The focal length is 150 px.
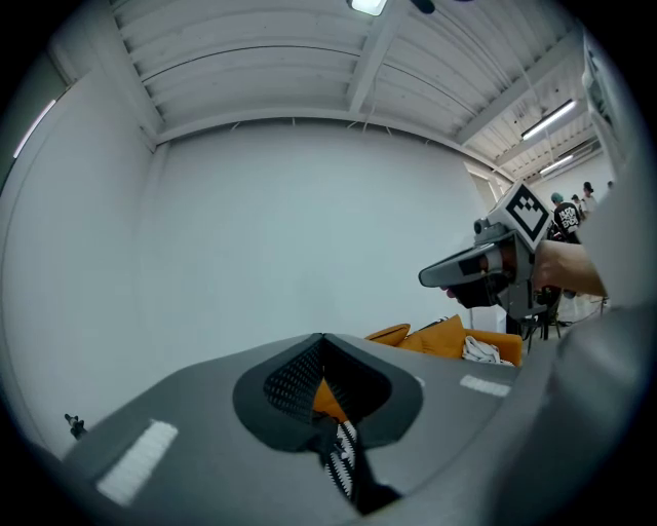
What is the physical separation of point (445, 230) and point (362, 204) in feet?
3.23

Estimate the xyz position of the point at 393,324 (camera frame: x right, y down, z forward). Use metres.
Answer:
(0.525, 0.502, 1.112)

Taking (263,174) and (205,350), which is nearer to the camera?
(205,350)

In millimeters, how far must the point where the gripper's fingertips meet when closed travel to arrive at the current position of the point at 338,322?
1010

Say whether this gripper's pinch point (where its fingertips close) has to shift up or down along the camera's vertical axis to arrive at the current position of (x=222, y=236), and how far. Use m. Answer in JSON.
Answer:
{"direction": "up", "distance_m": 0.222}

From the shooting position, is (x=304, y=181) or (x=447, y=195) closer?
(x=304, y=181)

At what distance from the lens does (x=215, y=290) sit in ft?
2.98

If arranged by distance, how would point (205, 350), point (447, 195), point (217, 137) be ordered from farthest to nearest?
point (447, 195), point (217, 137), point (205, 350)

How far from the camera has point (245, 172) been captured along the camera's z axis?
43.61 inches

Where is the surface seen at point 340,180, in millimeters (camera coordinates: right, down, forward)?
(119, -699, 1263)

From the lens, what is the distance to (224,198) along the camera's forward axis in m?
1.03

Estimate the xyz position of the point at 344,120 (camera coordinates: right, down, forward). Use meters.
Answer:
(0.207, -1.630, 1.442)

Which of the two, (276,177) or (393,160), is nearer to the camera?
(276,177)

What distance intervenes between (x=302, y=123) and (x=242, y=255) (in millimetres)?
1484

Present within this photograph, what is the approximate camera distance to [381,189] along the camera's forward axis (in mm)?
1334

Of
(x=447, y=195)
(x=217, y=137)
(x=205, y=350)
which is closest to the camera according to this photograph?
(x=205, y=350)

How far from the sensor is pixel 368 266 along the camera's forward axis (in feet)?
3.81

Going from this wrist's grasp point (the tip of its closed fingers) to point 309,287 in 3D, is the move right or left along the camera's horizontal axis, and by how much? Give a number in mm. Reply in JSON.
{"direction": "left", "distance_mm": 126}

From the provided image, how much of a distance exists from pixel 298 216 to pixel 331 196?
0.32 meters

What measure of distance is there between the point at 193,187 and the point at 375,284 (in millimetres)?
1691

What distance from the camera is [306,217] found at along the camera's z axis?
113.8 centimetres

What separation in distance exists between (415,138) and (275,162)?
1.95 m

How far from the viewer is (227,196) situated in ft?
3.42

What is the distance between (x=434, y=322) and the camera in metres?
1.16

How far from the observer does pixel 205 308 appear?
87.0 centimetres

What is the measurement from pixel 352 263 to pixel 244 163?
1239 mm

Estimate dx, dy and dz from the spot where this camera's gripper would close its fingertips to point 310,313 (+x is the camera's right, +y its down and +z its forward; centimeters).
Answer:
(-11.8, 31.1, 90.8)
